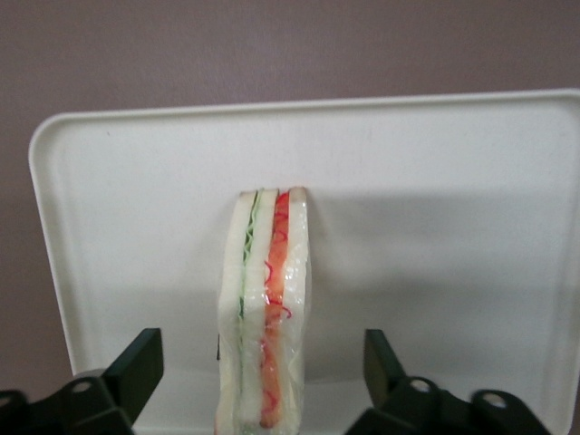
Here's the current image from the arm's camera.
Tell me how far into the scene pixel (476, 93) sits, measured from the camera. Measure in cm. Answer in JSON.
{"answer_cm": 21.6}

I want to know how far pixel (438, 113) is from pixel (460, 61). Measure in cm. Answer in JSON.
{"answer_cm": 3.3}

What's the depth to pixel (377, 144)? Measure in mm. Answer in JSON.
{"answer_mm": 228}

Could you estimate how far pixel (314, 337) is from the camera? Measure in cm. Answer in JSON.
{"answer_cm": 26.4}

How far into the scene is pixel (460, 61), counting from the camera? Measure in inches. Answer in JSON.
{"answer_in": 8.4}

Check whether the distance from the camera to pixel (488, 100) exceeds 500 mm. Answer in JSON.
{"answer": false}

